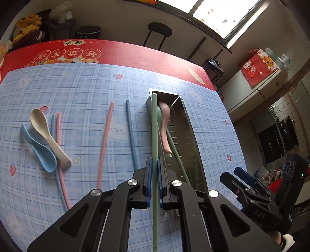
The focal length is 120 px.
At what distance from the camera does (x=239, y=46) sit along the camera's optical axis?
1038mm

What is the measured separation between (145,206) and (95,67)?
1.216ft

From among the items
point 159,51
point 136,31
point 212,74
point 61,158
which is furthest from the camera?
point 212,74

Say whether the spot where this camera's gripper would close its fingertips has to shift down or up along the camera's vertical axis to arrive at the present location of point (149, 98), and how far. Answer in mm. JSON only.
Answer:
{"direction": "up", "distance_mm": 107}

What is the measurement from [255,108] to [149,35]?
1.93m

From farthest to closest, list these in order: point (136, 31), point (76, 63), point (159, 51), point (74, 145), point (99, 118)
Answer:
point (136, 31), point (159, 51), point (76, 63), point (99, 118), point (74, 145)

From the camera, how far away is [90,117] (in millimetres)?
227

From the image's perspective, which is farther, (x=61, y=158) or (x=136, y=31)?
(x=136, y=31)

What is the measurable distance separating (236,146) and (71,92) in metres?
0.58

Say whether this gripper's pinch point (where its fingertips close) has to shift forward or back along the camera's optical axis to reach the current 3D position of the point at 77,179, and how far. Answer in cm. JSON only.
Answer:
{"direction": "forward", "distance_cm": 3.4}

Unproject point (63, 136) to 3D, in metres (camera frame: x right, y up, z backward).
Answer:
(-0.177, -0.014, -0.185)

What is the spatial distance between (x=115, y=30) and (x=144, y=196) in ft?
4.21

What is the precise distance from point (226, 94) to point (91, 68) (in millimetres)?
1865

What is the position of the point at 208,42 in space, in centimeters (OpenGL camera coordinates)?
(65.7, 104.4, -106.0)

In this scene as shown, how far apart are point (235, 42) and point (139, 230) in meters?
1.95

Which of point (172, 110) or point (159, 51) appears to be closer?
point (172, 110)

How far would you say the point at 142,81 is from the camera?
339 millimetres

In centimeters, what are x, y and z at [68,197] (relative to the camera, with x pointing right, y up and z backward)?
(-14.8, -12.0, -14.1)

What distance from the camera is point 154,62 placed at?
16.51 inches

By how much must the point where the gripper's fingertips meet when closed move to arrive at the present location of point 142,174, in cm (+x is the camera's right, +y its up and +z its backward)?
(-0.9, -0.3, 3.9)

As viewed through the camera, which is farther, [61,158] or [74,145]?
[74,145]

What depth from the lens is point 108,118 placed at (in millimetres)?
242

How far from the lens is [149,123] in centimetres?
28.1

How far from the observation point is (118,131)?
24.0 cm

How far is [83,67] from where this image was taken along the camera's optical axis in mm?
276

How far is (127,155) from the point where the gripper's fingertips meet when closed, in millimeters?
109

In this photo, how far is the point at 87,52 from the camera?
311 mm
